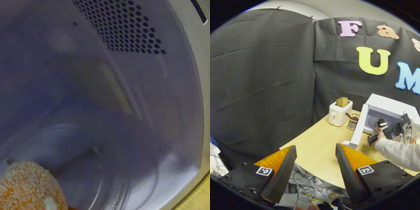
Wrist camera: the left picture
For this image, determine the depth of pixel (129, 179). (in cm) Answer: 16.3 cm
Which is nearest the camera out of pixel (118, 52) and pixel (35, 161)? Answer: Pixel (118, 52)
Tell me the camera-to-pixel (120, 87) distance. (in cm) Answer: 17.7 cm
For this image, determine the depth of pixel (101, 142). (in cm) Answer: 20.8 cm
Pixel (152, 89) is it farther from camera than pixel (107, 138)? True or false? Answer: False
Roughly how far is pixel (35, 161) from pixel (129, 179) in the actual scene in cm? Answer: 12.6 cm
